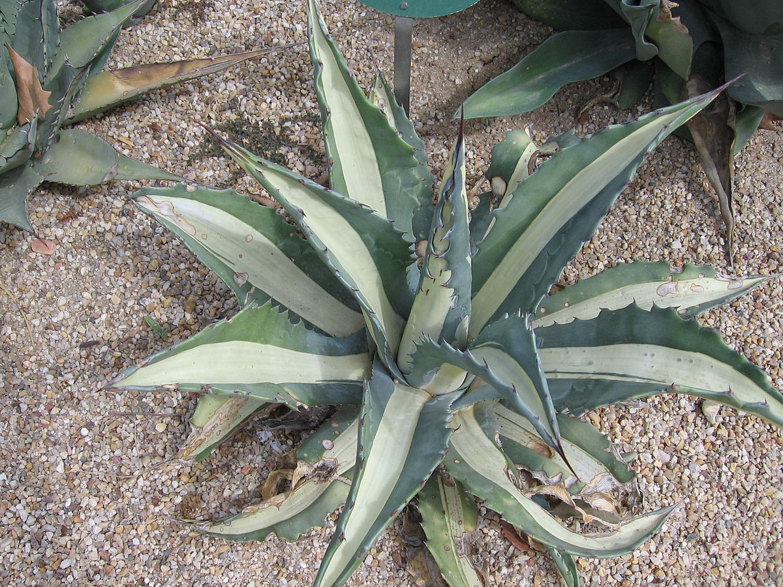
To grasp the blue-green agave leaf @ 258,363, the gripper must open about 0.11 metres.
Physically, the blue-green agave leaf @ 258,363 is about 0.32 metres in length.
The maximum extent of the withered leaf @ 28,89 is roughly 0.12 metres.
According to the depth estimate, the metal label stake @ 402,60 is 1.37 metres from the camera.
